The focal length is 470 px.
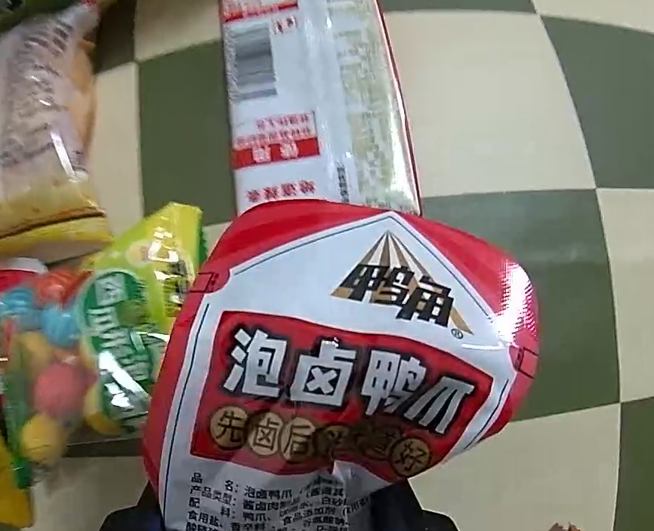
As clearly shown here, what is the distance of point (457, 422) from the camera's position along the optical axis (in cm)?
7.9

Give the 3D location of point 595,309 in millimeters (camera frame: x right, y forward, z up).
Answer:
(83, 127, -10)

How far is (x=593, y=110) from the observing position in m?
0.136

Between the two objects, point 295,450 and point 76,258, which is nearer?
point 295,450

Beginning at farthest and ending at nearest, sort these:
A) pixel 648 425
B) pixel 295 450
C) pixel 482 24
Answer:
pixel 482 24 → pixel 648 425 → pixel 295 450

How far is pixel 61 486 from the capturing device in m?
0.121

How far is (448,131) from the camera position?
135mm

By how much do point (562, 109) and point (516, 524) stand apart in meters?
0.133

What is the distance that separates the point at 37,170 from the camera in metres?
0.130

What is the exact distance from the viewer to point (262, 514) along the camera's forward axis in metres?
0.079

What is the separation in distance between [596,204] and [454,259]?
78 millimetres

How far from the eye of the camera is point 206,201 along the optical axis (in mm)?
138

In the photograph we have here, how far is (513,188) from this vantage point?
132 millimetres

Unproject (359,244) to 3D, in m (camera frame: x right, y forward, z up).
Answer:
(0.006, 0.093, 0.004)

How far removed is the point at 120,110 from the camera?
144 millimetres

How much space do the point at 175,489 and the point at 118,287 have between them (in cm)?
5.4

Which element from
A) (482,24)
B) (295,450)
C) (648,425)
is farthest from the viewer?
(482,24)

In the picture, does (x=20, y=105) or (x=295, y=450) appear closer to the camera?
(x=295, y=450)

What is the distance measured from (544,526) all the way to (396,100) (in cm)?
13.7

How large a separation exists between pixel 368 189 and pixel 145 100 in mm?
81

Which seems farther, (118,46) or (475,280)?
(118,46)

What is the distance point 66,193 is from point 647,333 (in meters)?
0.189

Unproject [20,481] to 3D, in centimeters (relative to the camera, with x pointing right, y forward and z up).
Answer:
(-10.1, 11.6, -6.8)
